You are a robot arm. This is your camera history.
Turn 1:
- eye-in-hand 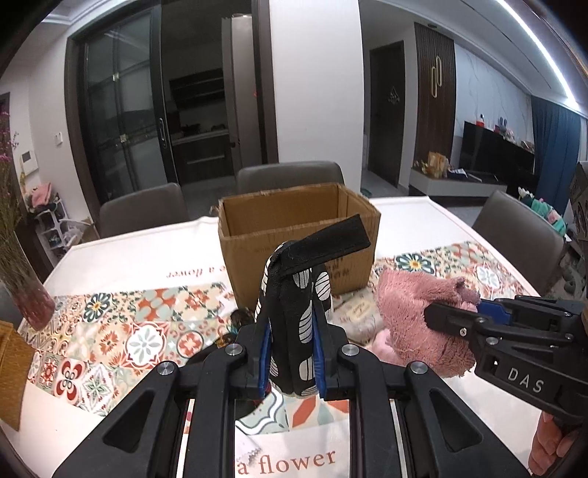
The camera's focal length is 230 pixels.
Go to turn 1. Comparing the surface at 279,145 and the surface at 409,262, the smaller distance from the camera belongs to the surface at 409,262.
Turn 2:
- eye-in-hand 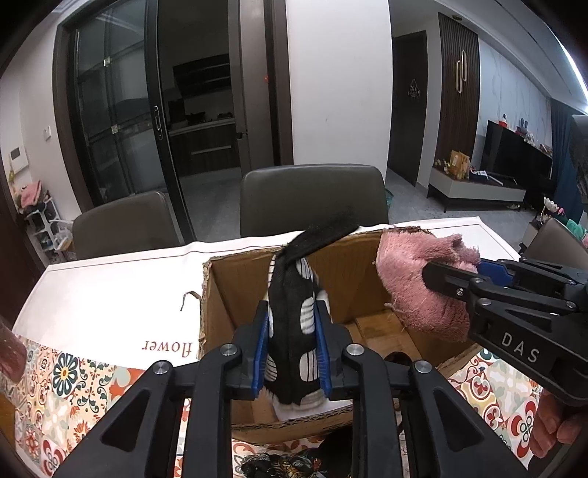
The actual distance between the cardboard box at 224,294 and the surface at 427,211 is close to 2.38 meters.
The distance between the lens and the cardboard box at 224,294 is 0.22 meters.
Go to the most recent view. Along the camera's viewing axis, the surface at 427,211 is 2.02 meters out.
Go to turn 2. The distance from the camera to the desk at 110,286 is 0.37 meters.
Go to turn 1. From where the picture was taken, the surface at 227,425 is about 0.05 meters away.
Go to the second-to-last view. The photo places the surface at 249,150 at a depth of 1.50 meters.
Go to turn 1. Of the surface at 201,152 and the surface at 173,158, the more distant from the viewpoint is the surface at 201,152.
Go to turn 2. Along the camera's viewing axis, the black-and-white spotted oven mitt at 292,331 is 0.09 meters out.
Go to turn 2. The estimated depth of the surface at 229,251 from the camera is 0.45 meters.
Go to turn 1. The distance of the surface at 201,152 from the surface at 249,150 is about 1.90 meters.
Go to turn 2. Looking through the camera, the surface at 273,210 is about 0.53 meters away.
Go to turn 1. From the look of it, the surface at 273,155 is 1.36 meters from the camera.
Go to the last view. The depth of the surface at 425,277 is 0.13 meters.
